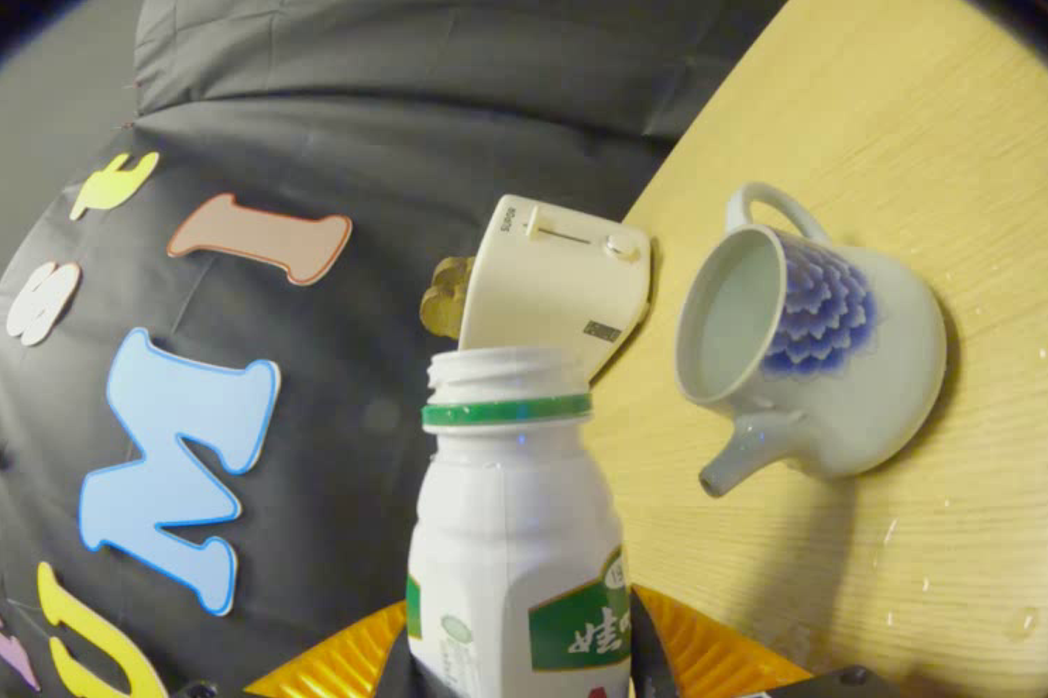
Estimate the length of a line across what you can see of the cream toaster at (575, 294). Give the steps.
Physical span ≈ 16.1 cm
Edges: (472, 267), (647, 314)
Span in the image = √((647 − 472)² + (314 − 267)²) = 181 px
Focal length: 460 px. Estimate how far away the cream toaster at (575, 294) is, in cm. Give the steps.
Depth = focal length × physical span ÷ span in the image = 460 × 16.1 ÷ 181 = 40.9 cm
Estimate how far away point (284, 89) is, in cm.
59.0
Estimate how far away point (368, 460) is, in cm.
52.5
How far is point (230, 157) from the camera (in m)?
0.61
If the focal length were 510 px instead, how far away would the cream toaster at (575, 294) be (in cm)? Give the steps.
Depth = focal length × physical span ÷ span in the image = 510 × 16.1 ÷ 181 = 45.4 cm
